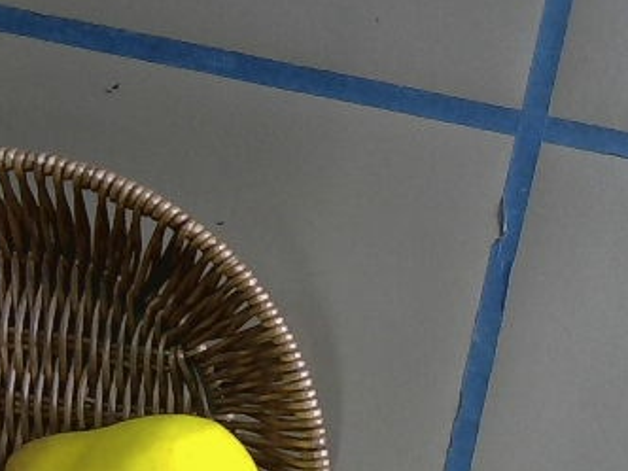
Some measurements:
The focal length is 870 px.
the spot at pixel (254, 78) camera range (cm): 33.8
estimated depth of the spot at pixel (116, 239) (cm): 31.8
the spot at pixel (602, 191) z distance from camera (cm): 33.0
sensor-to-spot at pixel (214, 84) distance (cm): 33.9
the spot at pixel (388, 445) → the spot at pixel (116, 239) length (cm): 12.9
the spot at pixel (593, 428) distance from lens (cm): 33.0
